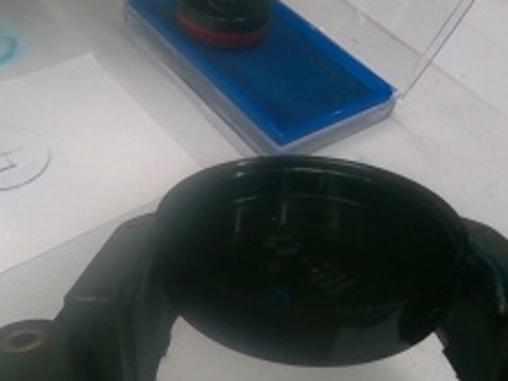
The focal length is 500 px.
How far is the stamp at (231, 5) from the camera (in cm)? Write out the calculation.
Physical size ≈ 5.0 cm
Edges: (175, 5), (271, 5)
Size in the image = 271 - 175 = 96 px
Distance = focal length · physical size / size in the image = 500 · 5.0 / 96 = 26.0 cm
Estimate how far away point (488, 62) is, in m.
0.335
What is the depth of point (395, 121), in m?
0.274
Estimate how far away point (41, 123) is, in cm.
22.3
